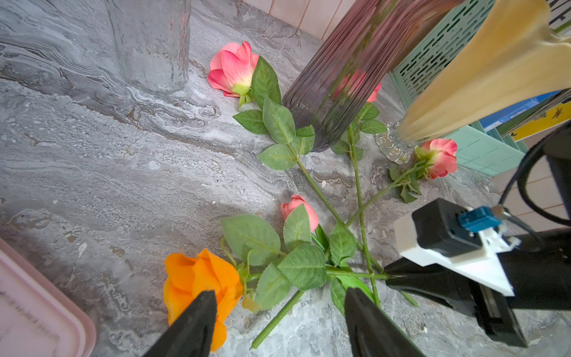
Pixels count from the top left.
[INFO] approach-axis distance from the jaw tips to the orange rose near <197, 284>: 2.9 cm
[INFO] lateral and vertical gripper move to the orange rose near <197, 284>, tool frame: left: 5.5 cm / down: 3.0 cm
